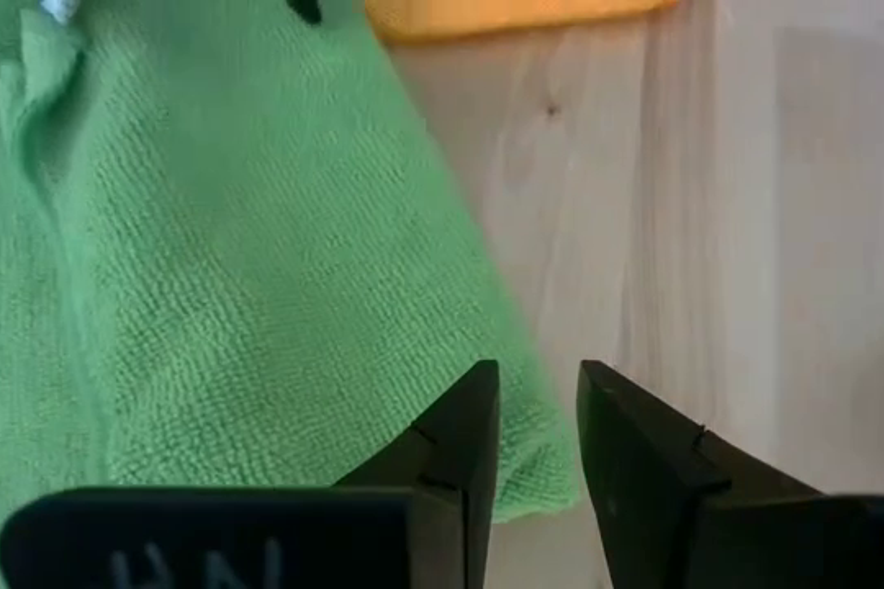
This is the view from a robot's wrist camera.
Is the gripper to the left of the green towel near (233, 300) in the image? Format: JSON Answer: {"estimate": false}
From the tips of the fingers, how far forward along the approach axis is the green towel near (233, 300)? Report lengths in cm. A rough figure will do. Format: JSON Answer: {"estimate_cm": 2}
